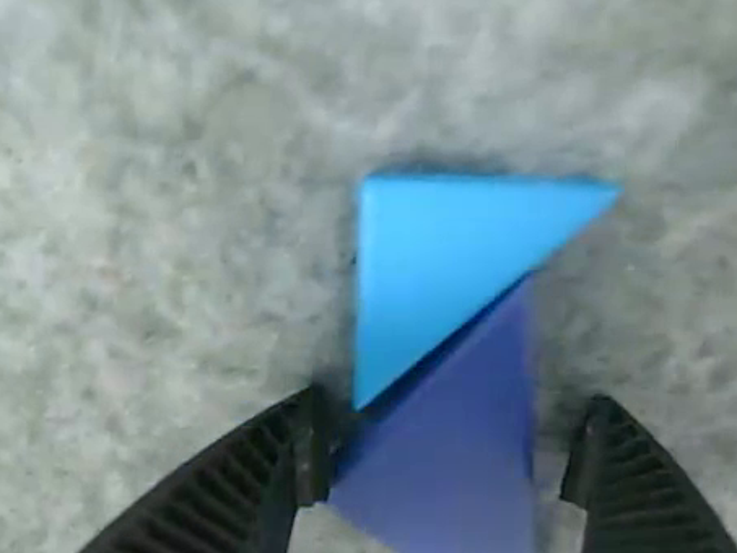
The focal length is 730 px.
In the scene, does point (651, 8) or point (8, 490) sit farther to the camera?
point (8, 490)

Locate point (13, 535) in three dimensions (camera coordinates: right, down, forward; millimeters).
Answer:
(-62, 45, 128)

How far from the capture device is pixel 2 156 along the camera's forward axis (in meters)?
0.104

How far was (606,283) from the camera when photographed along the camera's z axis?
0.111 m

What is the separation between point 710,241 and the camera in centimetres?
10.8

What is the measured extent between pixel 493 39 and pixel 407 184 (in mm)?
22

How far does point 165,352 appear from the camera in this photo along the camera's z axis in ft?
0.378

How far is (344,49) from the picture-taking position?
99 millimetres

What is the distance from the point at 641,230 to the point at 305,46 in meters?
0.055

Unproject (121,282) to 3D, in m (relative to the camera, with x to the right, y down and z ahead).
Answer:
(-0.037, 0.001, 0.111)

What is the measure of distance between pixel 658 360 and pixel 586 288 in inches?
0.70

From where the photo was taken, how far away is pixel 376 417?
116mm

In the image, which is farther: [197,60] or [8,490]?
[8,490]

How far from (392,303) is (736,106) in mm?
54

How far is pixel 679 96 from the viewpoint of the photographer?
101 mm

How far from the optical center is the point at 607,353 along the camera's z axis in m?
0.115

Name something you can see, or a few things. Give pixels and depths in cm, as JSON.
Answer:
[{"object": "dark blue triangle", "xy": [454, 477], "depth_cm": 11.5}, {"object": "light blue triangle", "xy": [446, 256], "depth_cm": 10.2}]
